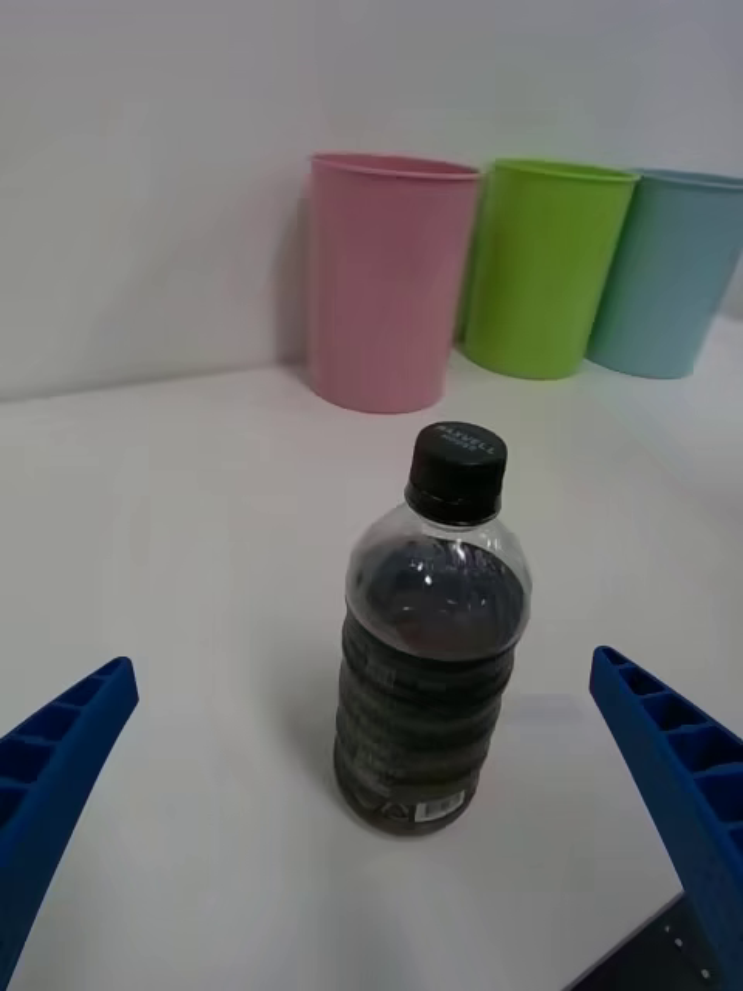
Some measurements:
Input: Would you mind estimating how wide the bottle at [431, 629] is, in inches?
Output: About 2.6 in.
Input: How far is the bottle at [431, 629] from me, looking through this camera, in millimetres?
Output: Around 203 mm.
